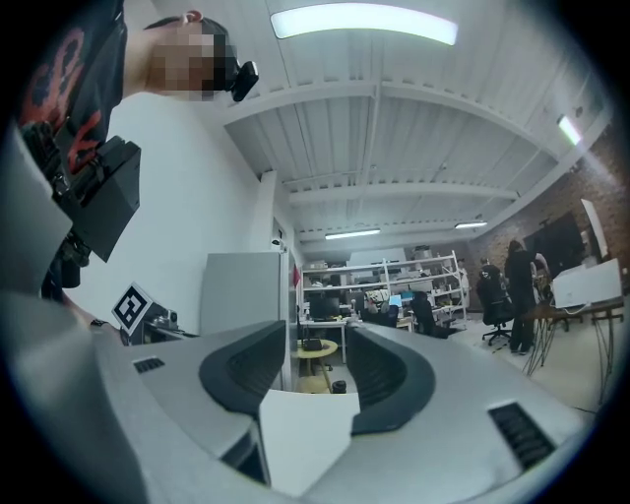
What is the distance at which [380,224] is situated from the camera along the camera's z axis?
3.72 m

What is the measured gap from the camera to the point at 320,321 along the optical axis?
290.2 centimetres

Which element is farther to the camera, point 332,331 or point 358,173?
point 332,331

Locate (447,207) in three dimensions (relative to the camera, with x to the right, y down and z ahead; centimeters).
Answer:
(317.4, -97.6, 278.0)

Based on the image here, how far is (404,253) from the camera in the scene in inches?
154.63

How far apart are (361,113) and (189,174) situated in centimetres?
172.7

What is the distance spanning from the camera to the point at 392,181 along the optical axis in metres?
2.22

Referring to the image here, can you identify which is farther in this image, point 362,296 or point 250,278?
point 362,296

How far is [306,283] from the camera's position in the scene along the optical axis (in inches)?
141.91

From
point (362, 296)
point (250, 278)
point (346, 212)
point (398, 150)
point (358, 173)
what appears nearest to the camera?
point (250, 278)

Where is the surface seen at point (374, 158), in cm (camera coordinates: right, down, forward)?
(84.3, -124.8, 181.6)

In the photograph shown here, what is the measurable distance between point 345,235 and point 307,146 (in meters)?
1.99

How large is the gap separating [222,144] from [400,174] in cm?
246.4

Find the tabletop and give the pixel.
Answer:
[305, 433]

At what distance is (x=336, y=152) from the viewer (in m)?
1.74

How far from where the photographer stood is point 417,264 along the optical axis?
325.3cm

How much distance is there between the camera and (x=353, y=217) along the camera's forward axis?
3351 mm

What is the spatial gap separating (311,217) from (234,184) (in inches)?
82.99
